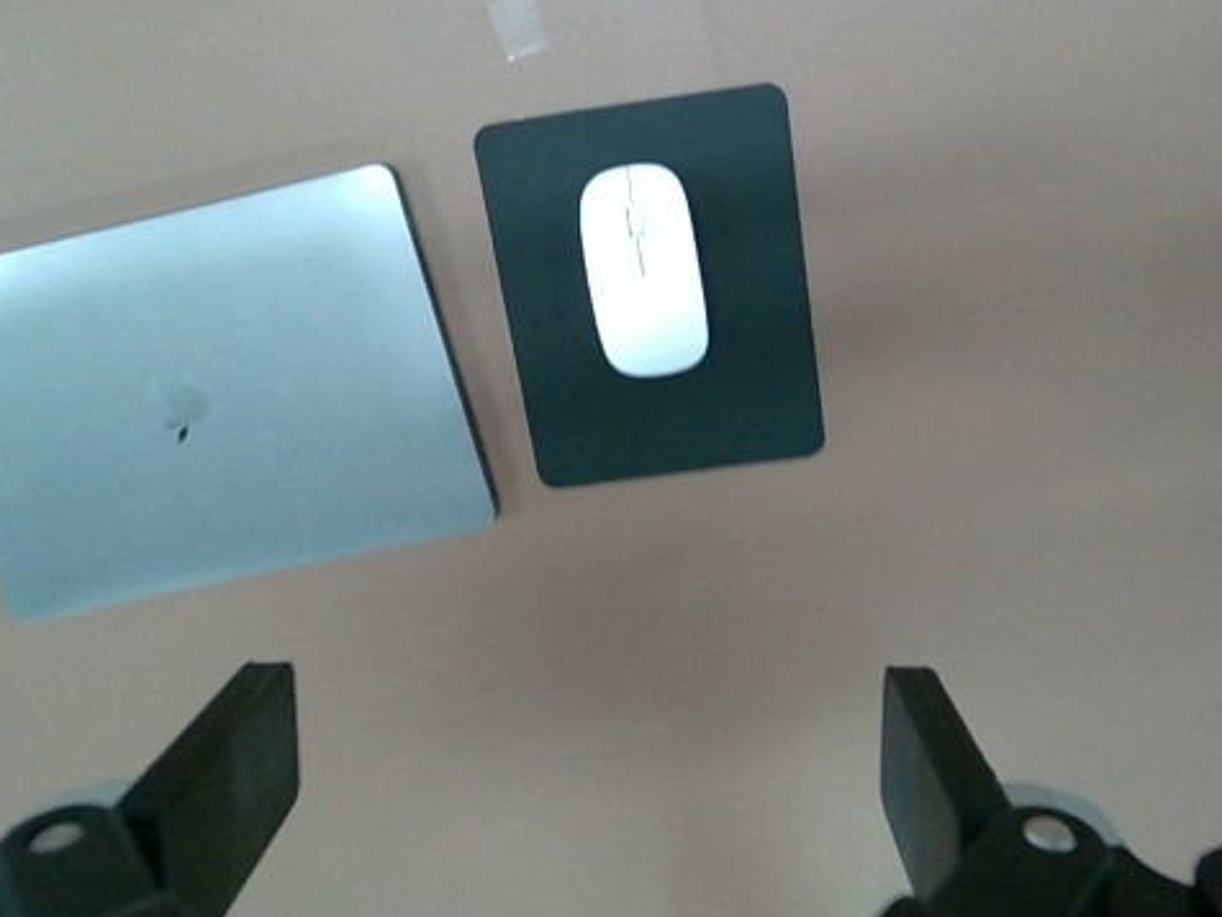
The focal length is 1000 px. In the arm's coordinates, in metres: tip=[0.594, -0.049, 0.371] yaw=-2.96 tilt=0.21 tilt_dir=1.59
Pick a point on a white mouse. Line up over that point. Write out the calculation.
White mouse: at (643, 278)
Going straight down, the gripper lands at: (657, 228)
Offset right in the picture ≈ -0.008 m
Offset up in the picture ≈ -0.026 m
Picture right, in the arm's axes = (cos(yaw), sin(yaw)) = (cos(-2.96), sin(-2.96)) = (-0.984, -0.181)
Picture up, in the arm's axes = (-sin(yaw), cos(yaw)) = (0.181, -0.984)
Move = offset right · picture right + offset up · picture up = -0.008 · (-0.984, -0.181) + (-0.026) · (0.181, -0.984) = (0.003, 0.027) m
Target = tip + move = (0.594, -0.049) + (0.003, 0.027) = (0.597, -0.022) m
Length of the move = √(0.003² + 0.027²) = 0.027 m
Lined up before moving (within 0.02 m)? 0.027 ≥ 0.02, so no
